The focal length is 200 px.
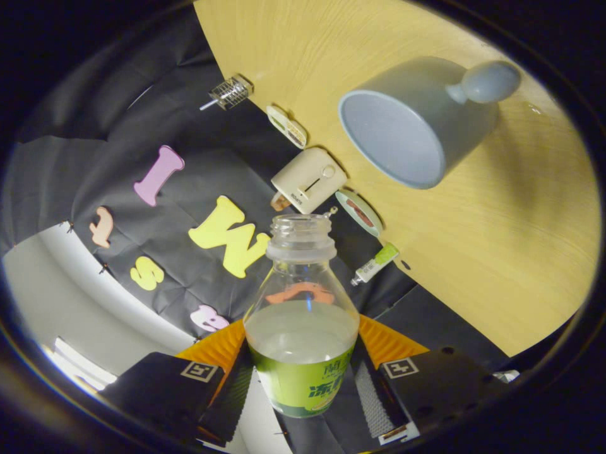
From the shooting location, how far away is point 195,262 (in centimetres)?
87.8

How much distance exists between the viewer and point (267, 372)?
86mm

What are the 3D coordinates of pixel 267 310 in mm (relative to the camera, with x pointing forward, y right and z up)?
(92, -18, -48)

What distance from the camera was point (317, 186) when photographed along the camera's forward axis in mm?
501

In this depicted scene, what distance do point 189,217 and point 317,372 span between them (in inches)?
35.39

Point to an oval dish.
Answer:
(360, 213)

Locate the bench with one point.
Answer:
(492, 239)

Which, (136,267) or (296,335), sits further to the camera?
(136,267)

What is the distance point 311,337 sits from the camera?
0.083m

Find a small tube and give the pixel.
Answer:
(375,263)

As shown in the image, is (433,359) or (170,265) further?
(170,265)

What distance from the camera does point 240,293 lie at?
38.12 inches

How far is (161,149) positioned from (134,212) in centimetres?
39.9

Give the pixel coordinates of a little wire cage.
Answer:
[231,93]

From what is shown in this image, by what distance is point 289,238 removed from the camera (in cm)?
9.7

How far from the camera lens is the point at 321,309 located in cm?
9.0

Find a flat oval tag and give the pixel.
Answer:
[286,127]

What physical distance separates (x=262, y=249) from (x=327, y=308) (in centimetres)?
83.2

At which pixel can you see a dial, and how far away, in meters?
(329, 171), 0.484 meters

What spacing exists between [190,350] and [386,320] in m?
1.125

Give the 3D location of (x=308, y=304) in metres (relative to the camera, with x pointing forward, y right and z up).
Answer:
(0.090, 0.003, -0.042)

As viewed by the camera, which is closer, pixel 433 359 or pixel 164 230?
pixel 433 359

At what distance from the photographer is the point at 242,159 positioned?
2.384 feet
